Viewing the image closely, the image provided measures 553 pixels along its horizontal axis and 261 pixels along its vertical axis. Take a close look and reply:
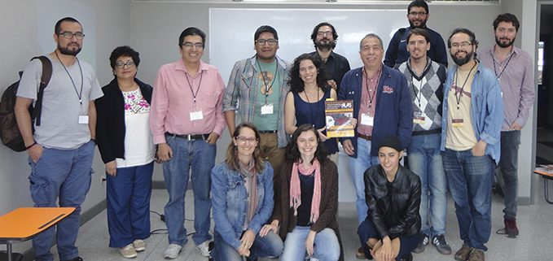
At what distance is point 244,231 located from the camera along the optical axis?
2.82 meters

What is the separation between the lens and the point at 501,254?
3303mm

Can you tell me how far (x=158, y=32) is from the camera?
17.2ft

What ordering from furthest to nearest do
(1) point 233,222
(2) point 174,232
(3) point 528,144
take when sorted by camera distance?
(3) point 528,144 → (2) point 174,232 → (1) point 233,222

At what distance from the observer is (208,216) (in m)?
3.40

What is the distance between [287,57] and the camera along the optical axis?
5.21 meters

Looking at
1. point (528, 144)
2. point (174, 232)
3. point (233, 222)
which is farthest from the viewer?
point (528, 144)

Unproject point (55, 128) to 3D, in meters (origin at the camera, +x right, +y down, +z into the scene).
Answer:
(-1.59, -0.01, 2.87)

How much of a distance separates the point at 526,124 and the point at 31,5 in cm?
518

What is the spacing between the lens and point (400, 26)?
5.13 meters

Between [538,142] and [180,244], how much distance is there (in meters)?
8.66

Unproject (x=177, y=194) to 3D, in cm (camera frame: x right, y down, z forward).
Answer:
(-82, 53, 329)

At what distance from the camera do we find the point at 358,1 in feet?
16.8

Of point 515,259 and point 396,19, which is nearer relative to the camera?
point 515,259

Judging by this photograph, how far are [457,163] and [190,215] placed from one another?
2.76 meters

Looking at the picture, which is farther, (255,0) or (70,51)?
(255,0)

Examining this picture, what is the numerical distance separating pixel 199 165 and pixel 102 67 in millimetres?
2002

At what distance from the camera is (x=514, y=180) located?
3.83m

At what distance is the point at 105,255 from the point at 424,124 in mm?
2847

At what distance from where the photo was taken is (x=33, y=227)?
2.05 m

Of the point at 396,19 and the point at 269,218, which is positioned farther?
the point at 396,19

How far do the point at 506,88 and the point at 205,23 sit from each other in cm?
355

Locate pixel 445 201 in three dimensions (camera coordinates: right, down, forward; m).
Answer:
(1.42, 0.60, 3.36)
